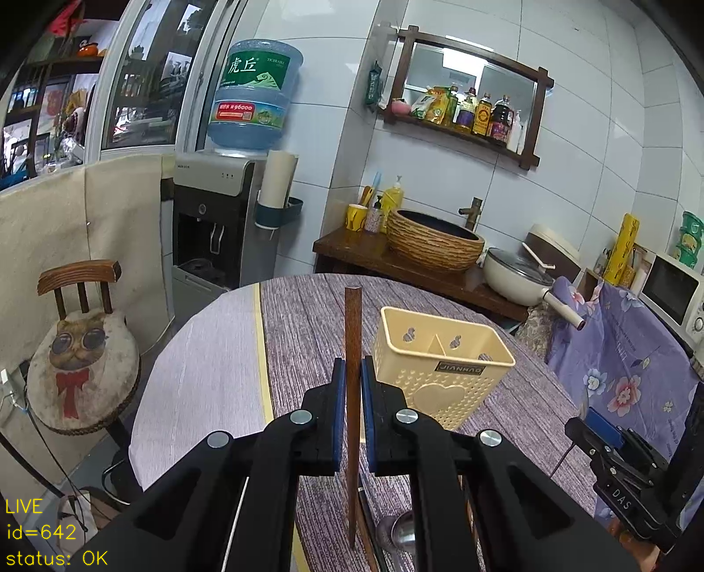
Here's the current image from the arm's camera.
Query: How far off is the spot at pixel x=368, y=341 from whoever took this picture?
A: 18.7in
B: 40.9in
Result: A: 18.7in
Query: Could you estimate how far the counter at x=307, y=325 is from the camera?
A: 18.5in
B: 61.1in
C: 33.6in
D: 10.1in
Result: A: 18.5in
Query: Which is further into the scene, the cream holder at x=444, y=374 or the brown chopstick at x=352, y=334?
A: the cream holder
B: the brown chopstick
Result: A: the cream holder
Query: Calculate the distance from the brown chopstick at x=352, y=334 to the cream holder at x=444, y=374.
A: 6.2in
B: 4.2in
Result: A: 6.2in
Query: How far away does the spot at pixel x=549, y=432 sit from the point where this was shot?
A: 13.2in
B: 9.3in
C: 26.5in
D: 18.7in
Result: A: 13.2in
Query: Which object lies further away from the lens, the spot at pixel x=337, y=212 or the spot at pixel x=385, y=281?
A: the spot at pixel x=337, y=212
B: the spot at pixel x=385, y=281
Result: A: the spot at pixel x=337, y=212
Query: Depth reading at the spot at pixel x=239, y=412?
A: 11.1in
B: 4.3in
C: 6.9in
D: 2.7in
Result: A: 11.1in
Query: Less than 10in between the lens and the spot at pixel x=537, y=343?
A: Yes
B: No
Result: B: No
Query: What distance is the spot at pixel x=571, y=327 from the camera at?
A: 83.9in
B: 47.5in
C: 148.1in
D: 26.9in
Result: D: 26.9in
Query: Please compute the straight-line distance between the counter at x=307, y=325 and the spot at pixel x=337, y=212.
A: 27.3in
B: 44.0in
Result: A: 27.3in
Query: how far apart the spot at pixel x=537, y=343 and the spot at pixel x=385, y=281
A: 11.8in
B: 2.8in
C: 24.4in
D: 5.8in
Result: C: 24.4in
